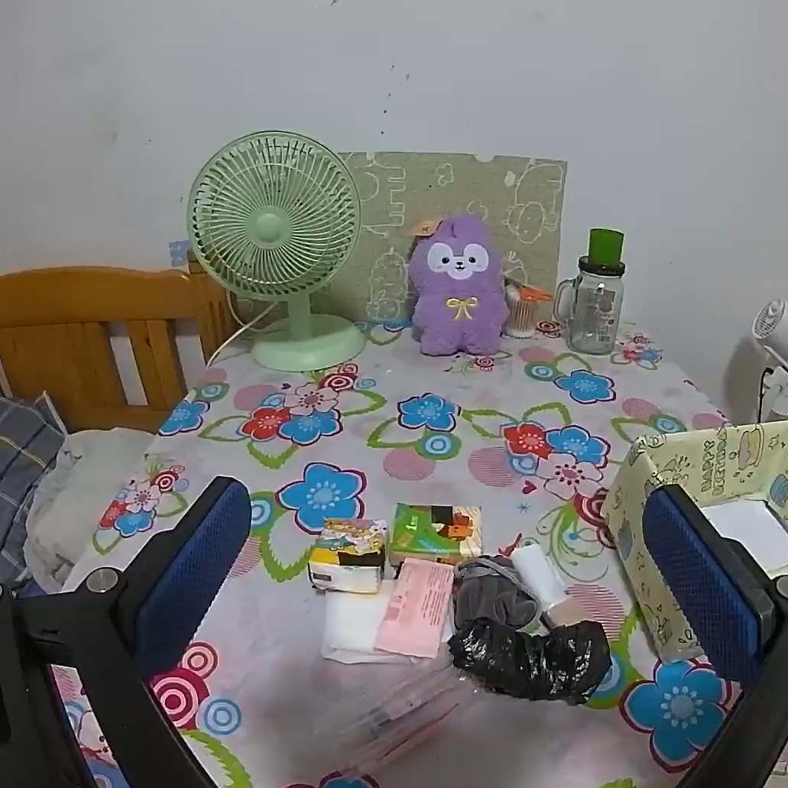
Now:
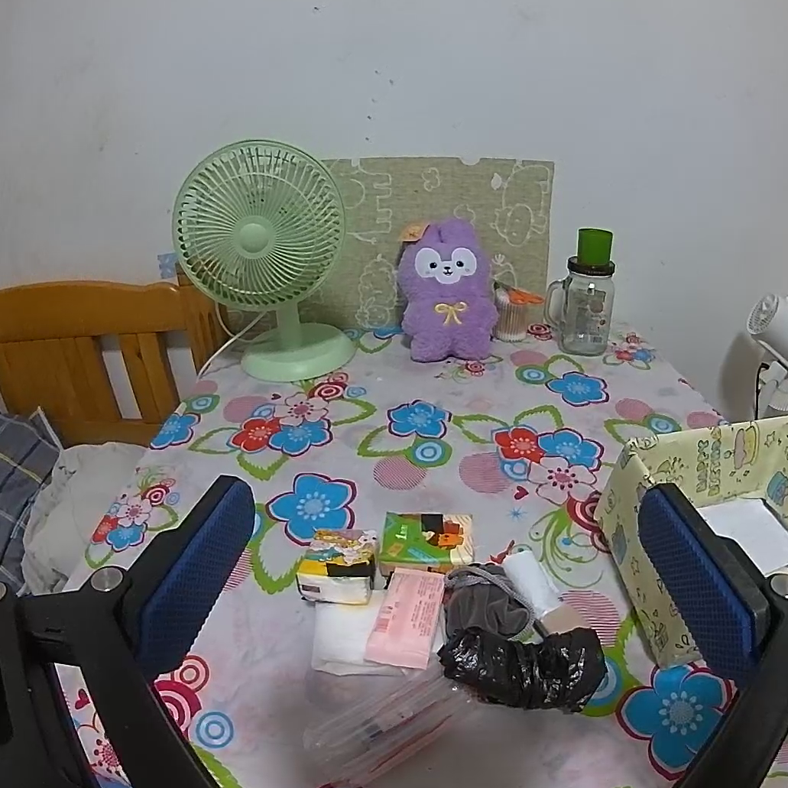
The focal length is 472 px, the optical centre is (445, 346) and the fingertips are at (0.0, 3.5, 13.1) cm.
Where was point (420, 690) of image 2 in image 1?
[429, 679]
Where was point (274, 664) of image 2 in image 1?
[283, 652]
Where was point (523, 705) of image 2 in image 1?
[529, 695]
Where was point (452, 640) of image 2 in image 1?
[462, 631]
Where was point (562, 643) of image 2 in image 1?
[569, 635]
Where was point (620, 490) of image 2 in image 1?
[628, 487]
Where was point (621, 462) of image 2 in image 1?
[629, 459]
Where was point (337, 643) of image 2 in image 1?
[347, 631]
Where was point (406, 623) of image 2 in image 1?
[416, 612]
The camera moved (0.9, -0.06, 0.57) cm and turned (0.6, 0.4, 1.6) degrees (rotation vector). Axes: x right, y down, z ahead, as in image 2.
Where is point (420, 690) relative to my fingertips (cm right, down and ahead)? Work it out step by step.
Same point in image 1: (429, 679)
Lens distortion: too large to triangulate
Depth by eye ~ 24.6 cm
Right of the camera ~ -1.6 cm
Down from the camera ~ 22.3 cm
Offset = (right, down, depth) - fingertips = (-1.6, 22.3, 24.6) - (0.0, 3.5, 13.1) = (-1.6, 18.8, 11.5) cm
Would closing now pinch that exact spot? no
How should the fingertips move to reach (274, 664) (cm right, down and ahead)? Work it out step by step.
Same point in image 1: (283, 652)
Lens distortion: too large to triangulate
Depth by eye ~ 25.6 cm
Right of the camera ~ -11.8 cm
Down from the camera ~ 22.0 cm
Offset = (right, down, depth) - fingertips = (-11.8, 22.0, 25.6) - (0.0, 3.5, 13.1) = (-11.8, 18.5, 12.5) cm
Would closing now pinch that exact spot? no
